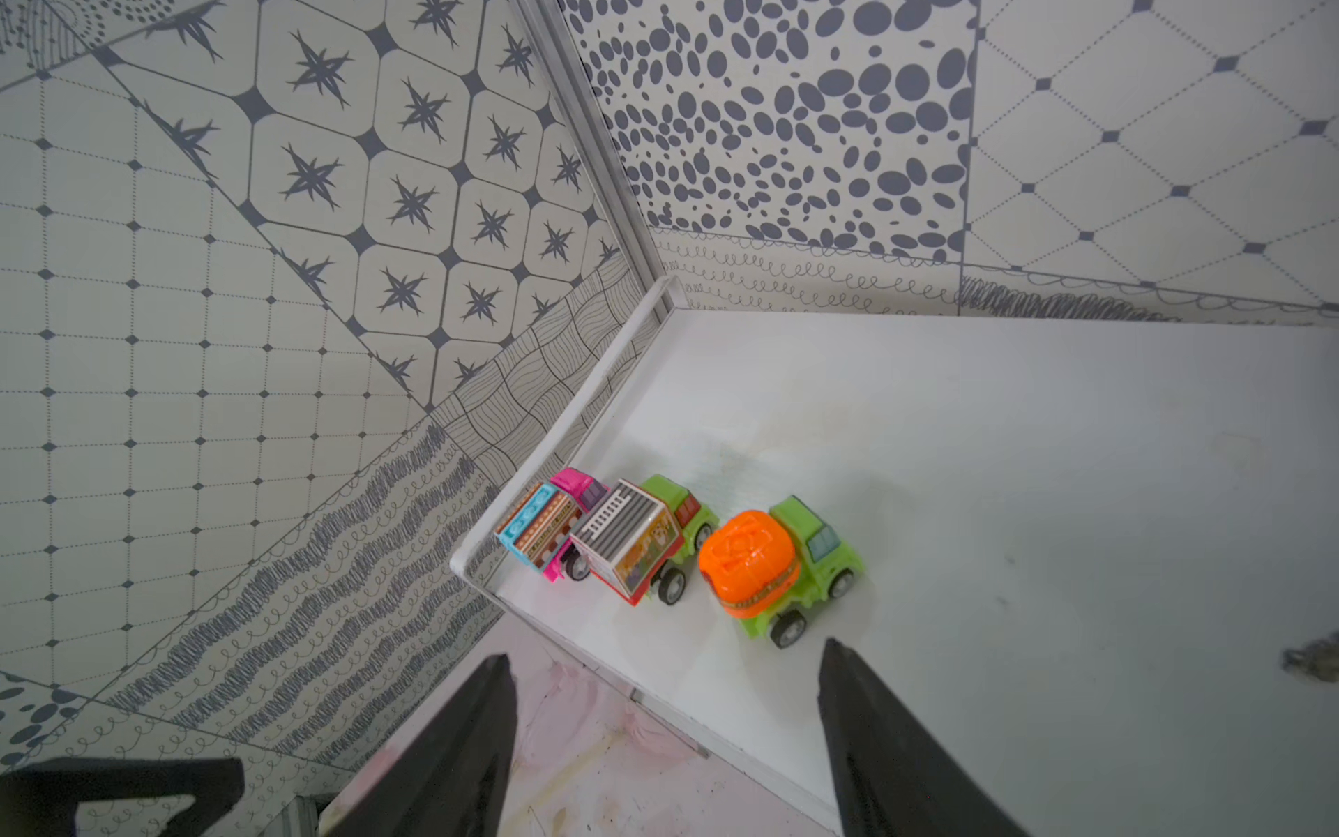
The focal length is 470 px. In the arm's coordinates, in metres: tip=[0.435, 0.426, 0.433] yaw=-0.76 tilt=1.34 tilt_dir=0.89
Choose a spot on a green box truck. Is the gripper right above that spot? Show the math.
Green box truck: at (637, 541)
Where the gripper would land: (752, 788)
Gap right in the picture ≈ -0.022 m
Gap up in the picture ≈ 0.056 m
Picture right, in the arm's axes = (cos(yaw), sin(yaw)) = (cos(-0.76), sin(-0.76)) = (0.725, -0.689)
Picture up, in the arm's axes = (-sin(yaw), cos(yaw)) = (0.689, 0.725)
Move = gap right · picture right + gap up · picture up = -0.022 · (0.725, -0.689) + 0.056 · (0.689, 0.725) = (0.023, 0.056) m
Goal = tip + move = (0.435, 0.426) + (0.023, 0.056) = (0.458, 0.482) m
Distance to move = √(0.023² + 0.056²) = 0.061 m
Lined up (within 0.02 m)? 0.061 ≥ 0.02, so no
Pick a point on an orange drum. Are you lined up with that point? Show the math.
Orange drum: at (777, 572)
Where the gripper would land: (752, 788)
Gap right in the picture ≈ 0.023 m
Gap up in the picture ≈ 0.040 m
Picture right, in the arm's axes = (cos(yaw), sin(yaw)) = (cos(-0.76), sin(-0.76)) = (0.725, -0.689)
Picture up, in the arm's axes = (-sin(yaw), cos(yaw)) = (0.689, 0.725)
Move = gap right · picture right + gap up · picture up = 0.023 · (0.725, -0.689) + 0.040 · (0.689, 0.725) = (0.044, 0.013) m
Goal = tip + move = (0.435, 0.426) + (0.044, 0.013) = (0.479, 0.439) m
Distance to move = √(0.044² + 0.013²) = 0.046 m
Lined up (within 0.02 m)? 0.046 ≥ 0.02, so no
